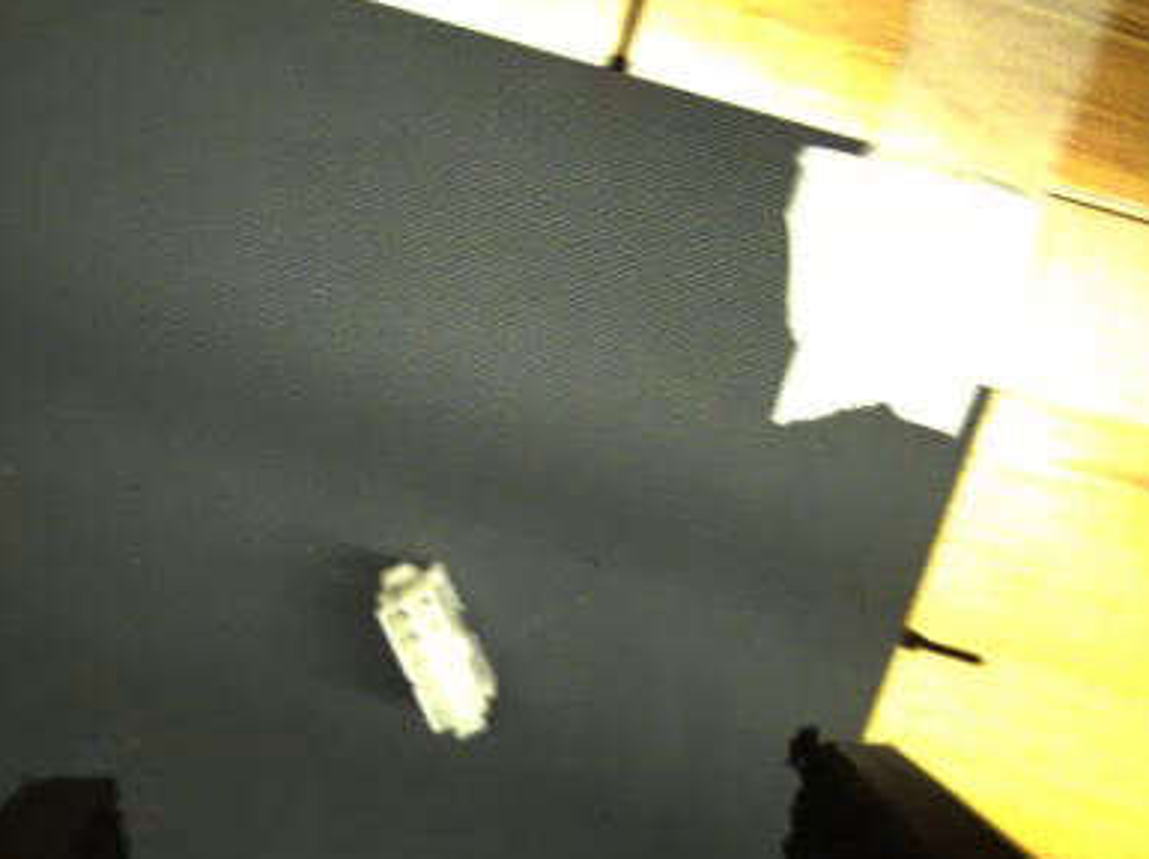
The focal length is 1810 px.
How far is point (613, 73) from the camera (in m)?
0.26
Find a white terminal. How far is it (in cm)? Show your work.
Pixel: (422, 612)
Opposite edges: (400, 666), (470, 632)
Apparent size = sqrt((470 - 400)^2 + (666 - 632)^2) = 78 px
Real size ≈ 1.1 cm
Depth = focal length * real size / apparent size = 1810 * 1.1 / 78 = 25.5 cm
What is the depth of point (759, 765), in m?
0.28
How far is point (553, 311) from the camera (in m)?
0.27
